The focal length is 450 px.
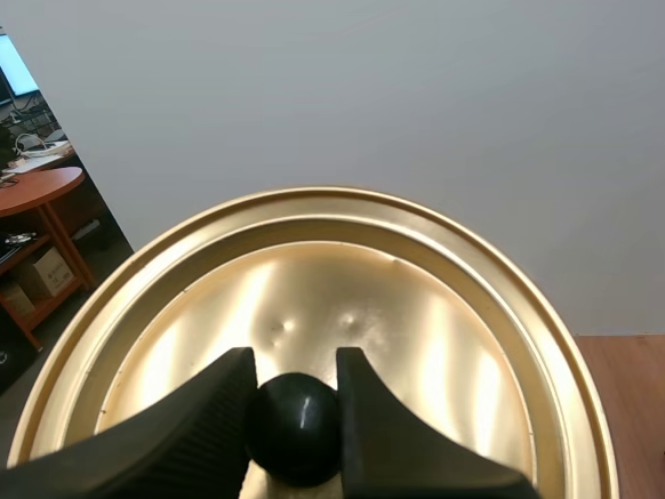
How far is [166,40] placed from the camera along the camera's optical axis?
0.456 meters

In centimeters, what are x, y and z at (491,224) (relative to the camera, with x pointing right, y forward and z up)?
(18.5, 51.0, 2.9)

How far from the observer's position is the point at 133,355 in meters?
0.163

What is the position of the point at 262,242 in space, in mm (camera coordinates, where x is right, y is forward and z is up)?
(-27, 176, 3)

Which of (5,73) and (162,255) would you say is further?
(5,73)

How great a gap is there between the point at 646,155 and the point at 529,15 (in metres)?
0.187

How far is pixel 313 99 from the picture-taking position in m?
0.465

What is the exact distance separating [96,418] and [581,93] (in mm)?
459

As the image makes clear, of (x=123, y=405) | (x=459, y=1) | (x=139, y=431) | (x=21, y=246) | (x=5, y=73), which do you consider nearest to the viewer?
(x=139, y=431)

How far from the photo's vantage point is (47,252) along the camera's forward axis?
2.028 meters

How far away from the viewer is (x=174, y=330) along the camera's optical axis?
16.6cm

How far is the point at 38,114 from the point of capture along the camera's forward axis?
9.174 feet

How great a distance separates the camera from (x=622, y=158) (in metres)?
0.440

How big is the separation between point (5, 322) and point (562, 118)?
219.1cm

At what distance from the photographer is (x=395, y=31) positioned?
413 millimetres

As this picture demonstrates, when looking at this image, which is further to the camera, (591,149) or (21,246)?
(21,246)

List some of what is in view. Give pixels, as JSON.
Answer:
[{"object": "gold lid", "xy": [427, 323]}]

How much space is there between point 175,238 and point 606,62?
41.6cm
